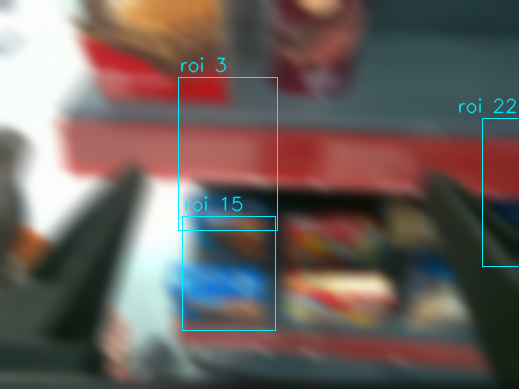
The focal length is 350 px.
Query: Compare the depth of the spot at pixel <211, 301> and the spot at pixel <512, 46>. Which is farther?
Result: The spot at pixel <211, 301>
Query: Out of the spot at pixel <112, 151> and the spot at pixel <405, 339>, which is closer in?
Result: The spot at pixel <112, 151>
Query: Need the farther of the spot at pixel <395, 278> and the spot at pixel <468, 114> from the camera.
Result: The spot at pixel <395, 278>
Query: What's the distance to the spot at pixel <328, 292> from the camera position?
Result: 0.486 metres
